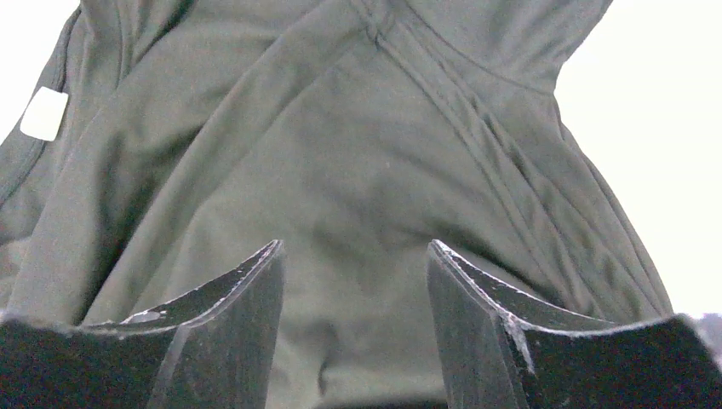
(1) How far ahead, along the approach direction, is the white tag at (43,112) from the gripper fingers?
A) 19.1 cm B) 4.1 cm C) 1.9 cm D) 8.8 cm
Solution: D) 8.8 cm
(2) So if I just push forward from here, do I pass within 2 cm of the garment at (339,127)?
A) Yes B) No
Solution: A) Yes
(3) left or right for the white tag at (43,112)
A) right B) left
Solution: B) left
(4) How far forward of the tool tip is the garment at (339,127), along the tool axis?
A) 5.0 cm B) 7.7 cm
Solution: B) 7.7 cm
